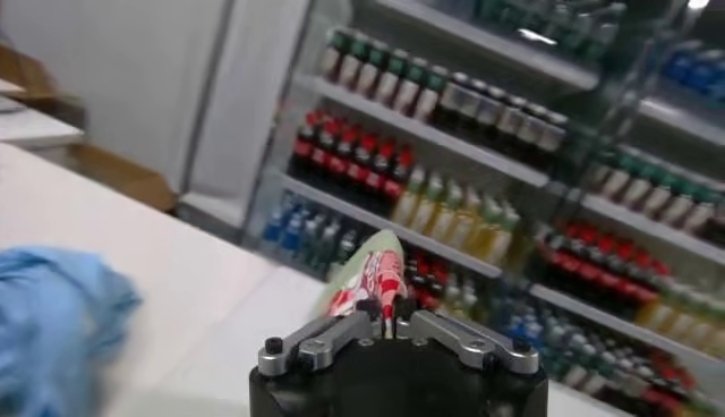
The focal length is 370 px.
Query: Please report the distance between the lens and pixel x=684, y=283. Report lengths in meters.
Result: 1.34 meters.
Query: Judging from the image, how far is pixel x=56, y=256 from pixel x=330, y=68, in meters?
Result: 1.07 meters.
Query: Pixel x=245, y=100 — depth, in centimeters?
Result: 196 centimeters.
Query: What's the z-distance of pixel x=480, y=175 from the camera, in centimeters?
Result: 156 centimeters.
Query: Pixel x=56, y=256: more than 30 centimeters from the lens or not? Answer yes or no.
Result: Yes.
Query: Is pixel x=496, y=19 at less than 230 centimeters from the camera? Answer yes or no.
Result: Yes.
